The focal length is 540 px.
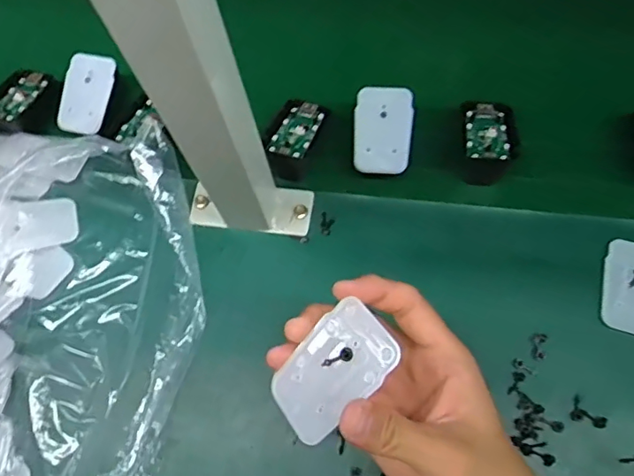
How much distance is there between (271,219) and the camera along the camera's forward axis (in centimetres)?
44.3

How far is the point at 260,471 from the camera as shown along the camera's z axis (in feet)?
1.25

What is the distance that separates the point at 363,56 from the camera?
0.69 m

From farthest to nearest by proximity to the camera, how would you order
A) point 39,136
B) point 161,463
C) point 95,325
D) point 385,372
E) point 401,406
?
point 39,136, point 95,325, point 161,463, point 401,406, point 385,372

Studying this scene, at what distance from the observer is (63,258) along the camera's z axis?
44.3 cm

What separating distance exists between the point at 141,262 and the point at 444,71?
0.41 m

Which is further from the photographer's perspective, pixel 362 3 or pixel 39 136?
pixel 362 3

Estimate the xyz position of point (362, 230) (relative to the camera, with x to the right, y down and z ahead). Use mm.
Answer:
(36, -6, 436)

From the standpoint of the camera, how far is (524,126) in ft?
1.83

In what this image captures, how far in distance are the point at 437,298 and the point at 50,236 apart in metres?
0.32

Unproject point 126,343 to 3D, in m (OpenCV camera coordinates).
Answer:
(-0.143, 0.080, 0.407)

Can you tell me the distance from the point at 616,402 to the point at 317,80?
0.51 metres

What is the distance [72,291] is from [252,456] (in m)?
0.19

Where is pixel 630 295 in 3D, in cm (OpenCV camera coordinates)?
(23.2, 4.3, 41.0)

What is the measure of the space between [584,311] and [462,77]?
324 millimetres

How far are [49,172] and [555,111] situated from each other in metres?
0.47

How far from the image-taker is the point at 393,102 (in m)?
0.45

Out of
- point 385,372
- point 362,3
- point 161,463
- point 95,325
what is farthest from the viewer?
point 362,3

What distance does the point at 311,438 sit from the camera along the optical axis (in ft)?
0.87

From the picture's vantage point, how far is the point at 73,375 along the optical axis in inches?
16.28

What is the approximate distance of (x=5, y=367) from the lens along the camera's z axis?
0.40 metres

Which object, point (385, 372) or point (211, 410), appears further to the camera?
point (211, 410)

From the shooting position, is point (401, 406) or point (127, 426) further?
point (127, 426)
